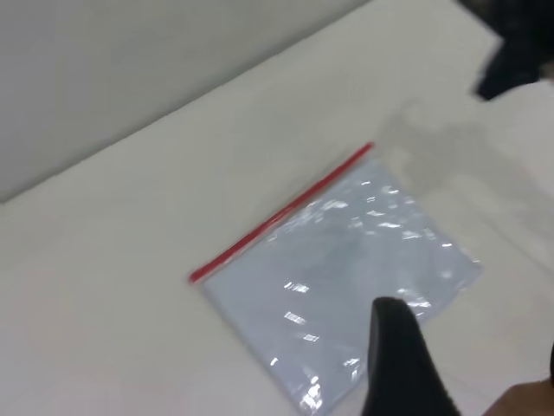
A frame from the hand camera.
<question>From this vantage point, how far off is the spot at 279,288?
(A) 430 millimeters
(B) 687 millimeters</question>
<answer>B</answer>
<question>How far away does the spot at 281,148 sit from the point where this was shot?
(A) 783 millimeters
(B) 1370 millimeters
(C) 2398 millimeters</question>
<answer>A</answer>
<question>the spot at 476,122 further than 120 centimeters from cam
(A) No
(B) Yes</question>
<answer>A</answer>
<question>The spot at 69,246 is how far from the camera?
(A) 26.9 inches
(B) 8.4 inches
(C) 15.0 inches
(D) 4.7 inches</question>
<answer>A</answer>
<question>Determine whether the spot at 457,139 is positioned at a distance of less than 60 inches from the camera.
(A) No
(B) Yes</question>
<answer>B</answer>
